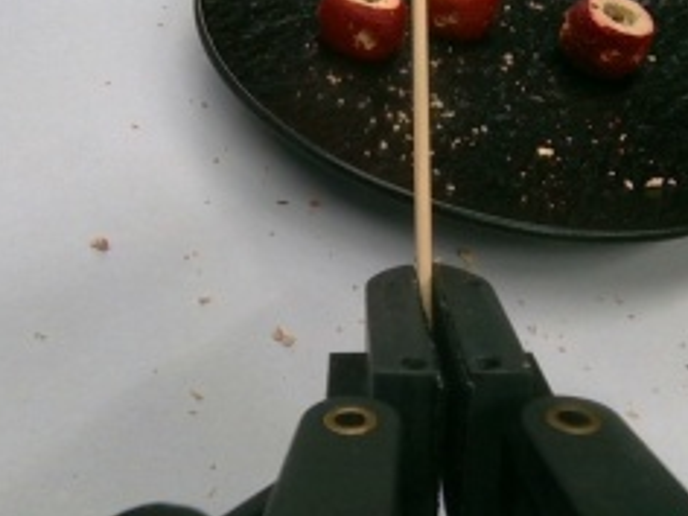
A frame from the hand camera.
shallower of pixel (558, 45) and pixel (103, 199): pixel (103, 199)
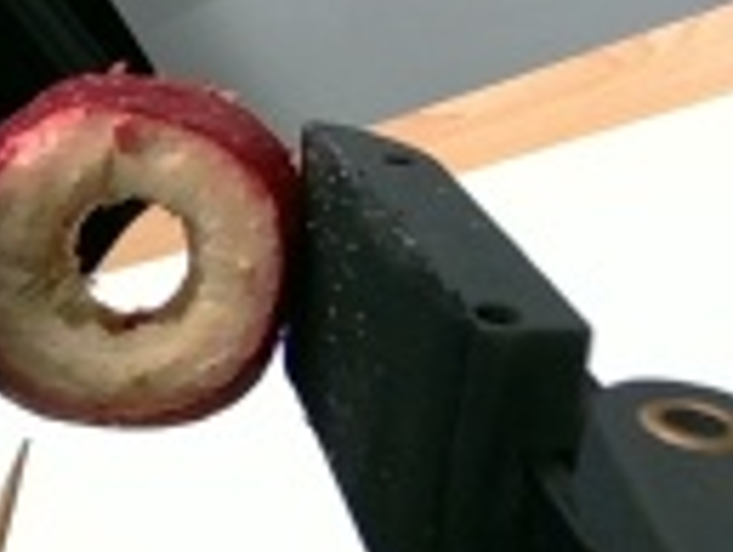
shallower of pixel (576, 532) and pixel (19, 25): pixel (576, 532)
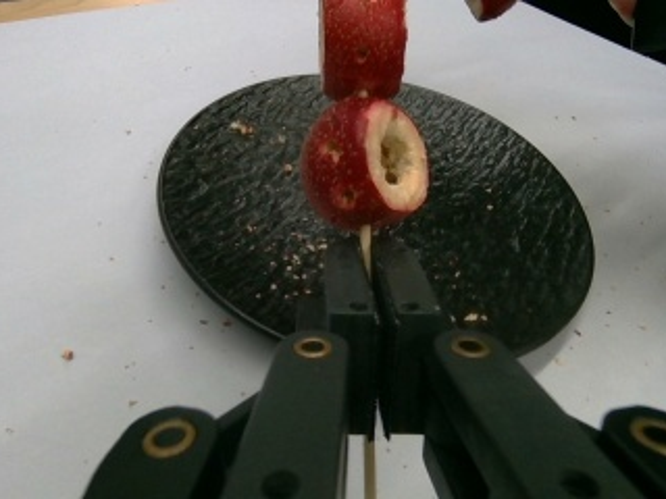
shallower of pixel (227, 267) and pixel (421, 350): pixel (421, 350)
